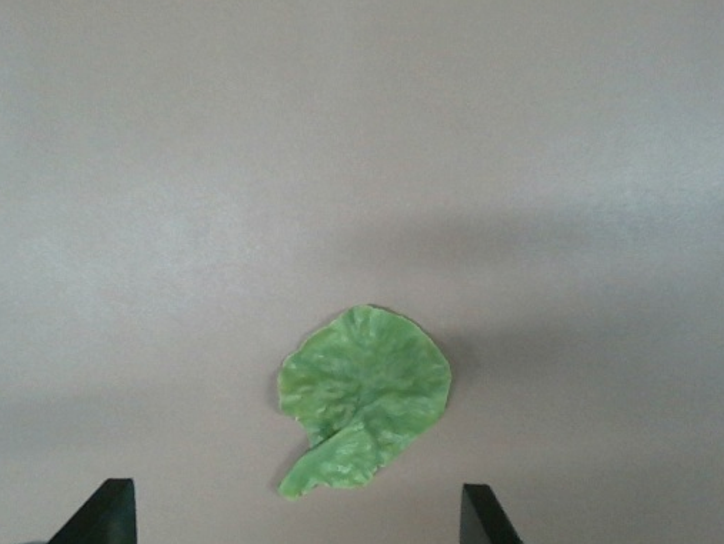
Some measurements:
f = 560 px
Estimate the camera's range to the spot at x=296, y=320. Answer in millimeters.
373 millimeters
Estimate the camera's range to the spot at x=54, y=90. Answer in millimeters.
358 millimeters
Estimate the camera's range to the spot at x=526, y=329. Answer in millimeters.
380 millimeters
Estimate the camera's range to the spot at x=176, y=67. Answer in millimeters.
362 millimeters
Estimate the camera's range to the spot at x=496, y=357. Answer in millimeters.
380 millimeters
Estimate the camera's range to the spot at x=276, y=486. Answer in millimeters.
378 millimeters
